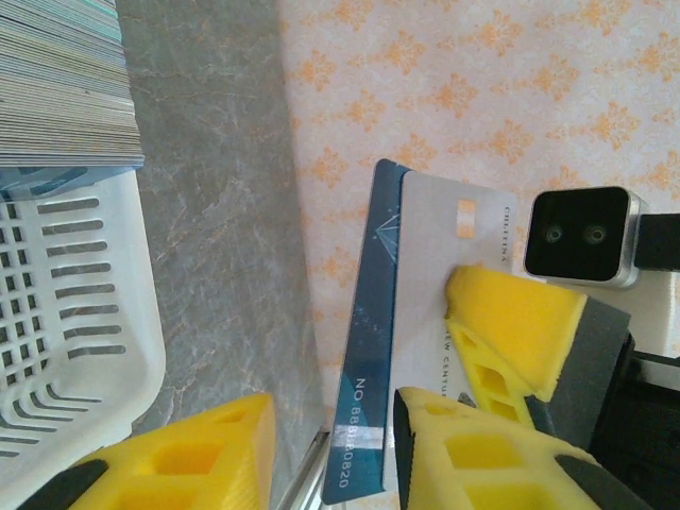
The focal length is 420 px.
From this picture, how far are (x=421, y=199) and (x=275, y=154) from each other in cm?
40.4

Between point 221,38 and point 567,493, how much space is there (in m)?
0.421

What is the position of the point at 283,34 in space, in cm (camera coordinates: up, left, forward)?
(32.7, 7.6, 61.4)

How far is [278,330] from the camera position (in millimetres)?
448

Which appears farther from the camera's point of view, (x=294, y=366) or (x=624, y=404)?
(x=294, y=366)

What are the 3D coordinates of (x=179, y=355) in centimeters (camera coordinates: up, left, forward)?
(-6.5, 10.3, 27.4)

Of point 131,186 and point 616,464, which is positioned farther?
point 131,186

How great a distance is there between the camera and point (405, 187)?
10.5 centimetres

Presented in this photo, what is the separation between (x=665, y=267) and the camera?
0.164m

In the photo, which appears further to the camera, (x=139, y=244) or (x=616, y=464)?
(x=139, y=244)

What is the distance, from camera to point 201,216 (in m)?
0.317

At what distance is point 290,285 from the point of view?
0.496m

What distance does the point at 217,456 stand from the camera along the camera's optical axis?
69mm

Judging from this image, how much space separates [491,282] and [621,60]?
1.844 ft

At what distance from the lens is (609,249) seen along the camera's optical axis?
6.75 inches

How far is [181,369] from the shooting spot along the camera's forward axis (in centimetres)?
27.4

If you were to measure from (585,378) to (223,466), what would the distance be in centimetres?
10.6
